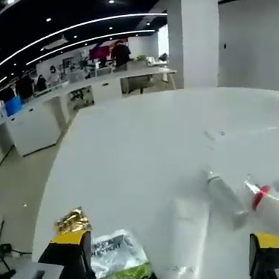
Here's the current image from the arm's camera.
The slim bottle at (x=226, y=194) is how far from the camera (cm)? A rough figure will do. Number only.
20

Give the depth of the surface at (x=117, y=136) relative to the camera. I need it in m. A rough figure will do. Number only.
0.48

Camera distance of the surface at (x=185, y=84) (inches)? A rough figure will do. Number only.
95

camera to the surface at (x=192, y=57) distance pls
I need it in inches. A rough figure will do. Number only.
86

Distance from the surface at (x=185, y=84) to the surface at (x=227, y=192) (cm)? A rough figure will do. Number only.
248

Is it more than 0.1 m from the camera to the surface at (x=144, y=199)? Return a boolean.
true

